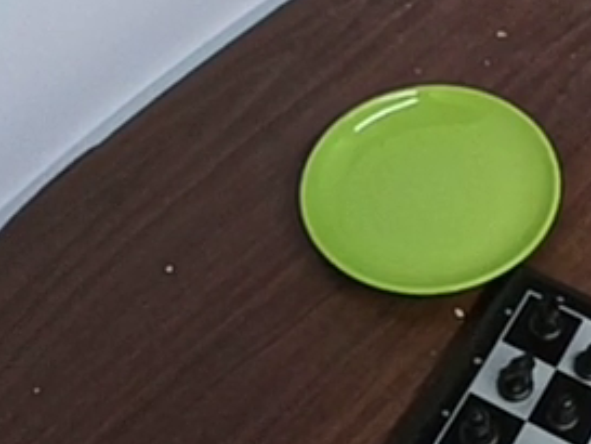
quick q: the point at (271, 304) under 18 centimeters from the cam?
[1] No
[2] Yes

1

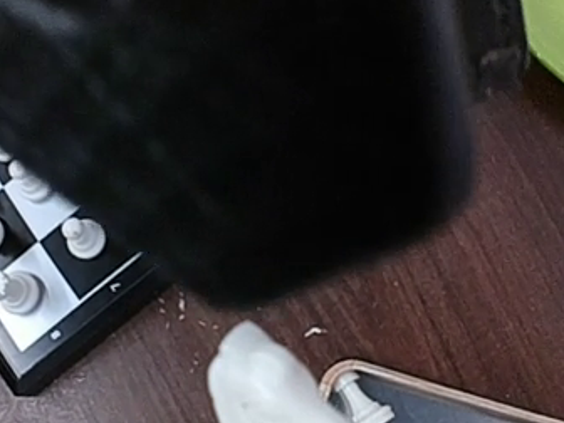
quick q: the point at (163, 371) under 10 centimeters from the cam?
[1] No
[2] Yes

1

